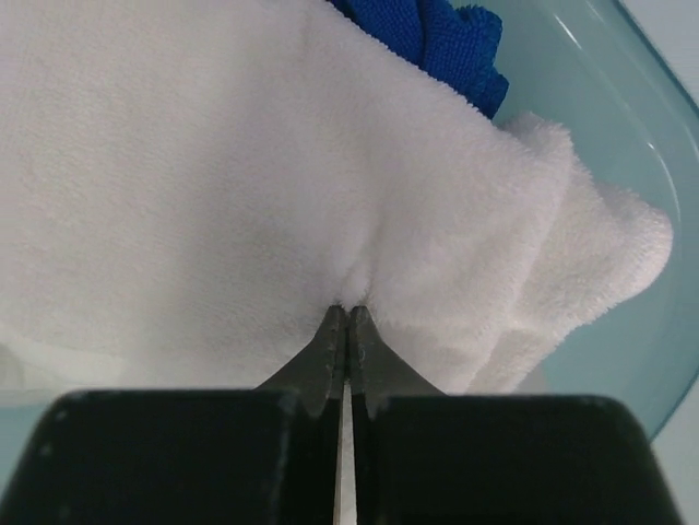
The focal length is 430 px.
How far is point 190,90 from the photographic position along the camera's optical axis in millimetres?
126

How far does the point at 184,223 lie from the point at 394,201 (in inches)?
2.65

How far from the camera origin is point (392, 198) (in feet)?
0.42

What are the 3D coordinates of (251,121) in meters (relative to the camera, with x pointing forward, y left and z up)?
(0.130, 0.031, 0.042)

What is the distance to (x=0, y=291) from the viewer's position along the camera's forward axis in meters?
0.14

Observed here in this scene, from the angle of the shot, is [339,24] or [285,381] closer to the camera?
[285,381]

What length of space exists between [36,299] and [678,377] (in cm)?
30.2

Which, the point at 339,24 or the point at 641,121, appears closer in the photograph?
the point at 339,24

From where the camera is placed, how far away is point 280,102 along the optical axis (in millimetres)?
129

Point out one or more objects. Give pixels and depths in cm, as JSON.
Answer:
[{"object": "blue towel", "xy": [437, 38], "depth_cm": 12.9}, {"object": "white towel", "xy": [218, 186], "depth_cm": 13.4}, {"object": "translucent blue tub", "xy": [612, 142], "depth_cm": 18.0}]

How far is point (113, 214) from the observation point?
0.13m

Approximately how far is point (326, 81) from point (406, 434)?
0.376ft

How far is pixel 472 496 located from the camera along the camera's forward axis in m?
0.03

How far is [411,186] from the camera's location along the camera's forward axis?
0.12 metres

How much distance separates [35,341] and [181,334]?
1.92 inches

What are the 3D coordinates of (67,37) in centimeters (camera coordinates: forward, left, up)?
(12.1, 8.1, 6.3)

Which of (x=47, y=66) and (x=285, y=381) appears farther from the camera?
(x=47, y=66)

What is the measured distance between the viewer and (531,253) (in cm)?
12.4
